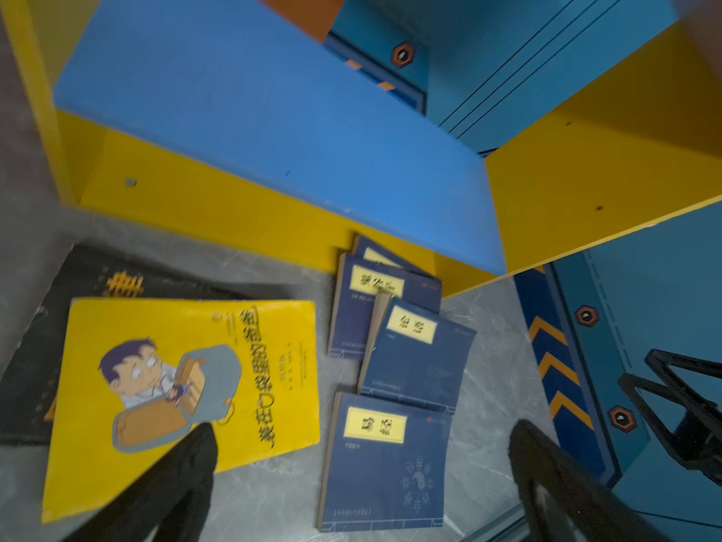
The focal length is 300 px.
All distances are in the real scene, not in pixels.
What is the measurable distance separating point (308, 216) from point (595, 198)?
36.7cm

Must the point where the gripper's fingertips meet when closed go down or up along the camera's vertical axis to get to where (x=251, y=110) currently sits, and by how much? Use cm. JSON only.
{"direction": "up", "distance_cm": 18.2}

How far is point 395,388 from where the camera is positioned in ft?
1.392

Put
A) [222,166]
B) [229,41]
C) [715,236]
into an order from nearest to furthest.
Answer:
[222,166], [229,41], [715,236]

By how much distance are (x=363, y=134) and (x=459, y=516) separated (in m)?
0.504

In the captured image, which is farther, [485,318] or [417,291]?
[485,318]

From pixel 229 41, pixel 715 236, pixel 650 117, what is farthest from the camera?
pixel 715 236

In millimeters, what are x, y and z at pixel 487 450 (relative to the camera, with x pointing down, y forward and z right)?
(280, 511, 212)

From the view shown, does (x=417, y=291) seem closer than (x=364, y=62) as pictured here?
Yes

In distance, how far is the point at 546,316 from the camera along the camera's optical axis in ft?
2.435

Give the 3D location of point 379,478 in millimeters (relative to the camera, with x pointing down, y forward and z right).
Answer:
(236, 373, 23)

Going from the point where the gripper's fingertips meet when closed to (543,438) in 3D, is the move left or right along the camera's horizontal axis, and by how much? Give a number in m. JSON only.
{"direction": "right", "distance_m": 0.049}

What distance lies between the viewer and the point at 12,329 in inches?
9.73

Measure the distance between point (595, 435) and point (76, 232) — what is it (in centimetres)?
91.4

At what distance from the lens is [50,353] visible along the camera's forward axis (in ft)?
0.799

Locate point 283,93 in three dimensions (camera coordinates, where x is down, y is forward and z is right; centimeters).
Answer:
(-16.3, 29.6, -7.6)

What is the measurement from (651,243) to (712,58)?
1.383ft

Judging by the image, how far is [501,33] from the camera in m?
0.528

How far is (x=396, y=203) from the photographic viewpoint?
345mm

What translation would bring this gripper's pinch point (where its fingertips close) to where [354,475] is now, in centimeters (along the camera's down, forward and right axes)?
(17.3, 26.2, -0.7)

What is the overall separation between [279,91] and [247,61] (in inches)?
1.39

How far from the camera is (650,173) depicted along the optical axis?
1.054ft

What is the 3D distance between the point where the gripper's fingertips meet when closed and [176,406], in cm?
24.2

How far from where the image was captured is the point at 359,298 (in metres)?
0.421

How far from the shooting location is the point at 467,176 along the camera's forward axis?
461 mm

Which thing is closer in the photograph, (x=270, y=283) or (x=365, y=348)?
(x=270, y=283)

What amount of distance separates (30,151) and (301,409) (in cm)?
34.6
